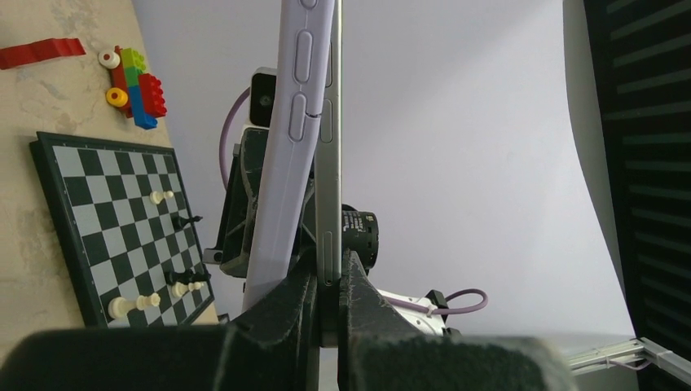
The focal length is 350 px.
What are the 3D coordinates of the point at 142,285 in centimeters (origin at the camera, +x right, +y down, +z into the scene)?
(-29.4, 12.2, 48.9)

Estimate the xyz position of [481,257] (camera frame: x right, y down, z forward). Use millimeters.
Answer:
(301, 135, 808)

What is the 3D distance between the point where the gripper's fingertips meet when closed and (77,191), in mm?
412

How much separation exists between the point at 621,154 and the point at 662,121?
30.6 cm

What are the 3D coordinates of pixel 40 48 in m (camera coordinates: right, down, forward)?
(-0.326, -0.158, 0.364)

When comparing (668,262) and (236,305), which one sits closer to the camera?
(236,305)

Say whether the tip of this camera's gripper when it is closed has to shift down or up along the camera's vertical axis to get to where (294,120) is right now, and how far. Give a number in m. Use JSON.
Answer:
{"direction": "up", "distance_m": 0.044}

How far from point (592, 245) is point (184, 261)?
898 millimetres

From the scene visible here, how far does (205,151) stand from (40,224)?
39.7 centimetres

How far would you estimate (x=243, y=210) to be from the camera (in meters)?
0.23

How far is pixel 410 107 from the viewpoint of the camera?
0.78 metres

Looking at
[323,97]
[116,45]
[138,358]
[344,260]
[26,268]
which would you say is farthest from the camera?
[116,45]

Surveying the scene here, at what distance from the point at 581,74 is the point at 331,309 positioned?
8.219 ft

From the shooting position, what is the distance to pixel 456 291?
2.649 feet

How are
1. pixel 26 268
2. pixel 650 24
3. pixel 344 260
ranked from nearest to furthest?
pixel 344 260 → pixel 26 268 → pixel 650 24

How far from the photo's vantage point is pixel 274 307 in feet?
0.28

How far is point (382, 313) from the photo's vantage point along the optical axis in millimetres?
82

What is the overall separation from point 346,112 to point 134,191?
1.429 ft

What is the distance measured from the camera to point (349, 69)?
2.494 feet

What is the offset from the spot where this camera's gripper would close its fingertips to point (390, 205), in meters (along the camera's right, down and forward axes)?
(0.097, -0.008, 0.636)

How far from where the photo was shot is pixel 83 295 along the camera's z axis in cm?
39.4

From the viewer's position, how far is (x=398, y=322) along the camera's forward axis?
7.5 centimetres

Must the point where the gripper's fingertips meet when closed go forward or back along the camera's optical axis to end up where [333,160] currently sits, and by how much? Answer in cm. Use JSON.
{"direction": "back", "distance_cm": 4.7}

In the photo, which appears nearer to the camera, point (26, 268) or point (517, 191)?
point (26, 268)

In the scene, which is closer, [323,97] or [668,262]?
[323,97]

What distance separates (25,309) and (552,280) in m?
0.93

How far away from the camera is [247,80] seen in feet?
2.45
